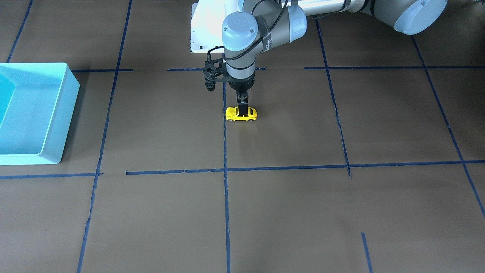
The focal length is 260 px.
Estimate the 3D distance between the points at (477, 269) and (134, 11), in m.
1.486
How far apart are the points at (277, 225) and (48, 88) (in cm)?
90.9
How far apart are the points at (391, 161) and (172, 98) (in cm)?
78.1
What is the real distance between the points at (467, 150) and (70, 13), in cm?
158.7
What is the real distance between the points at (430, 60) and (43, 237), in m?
1.486
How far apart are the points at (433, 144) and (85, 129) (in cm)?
119.1
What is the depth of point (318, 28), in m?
1.112
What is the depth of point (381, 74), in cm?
101.9
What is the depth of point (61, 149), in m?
0.819
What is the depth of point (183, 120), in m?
0.896
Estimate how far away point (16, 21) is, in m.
1.039
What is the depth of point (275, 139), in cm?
88.4
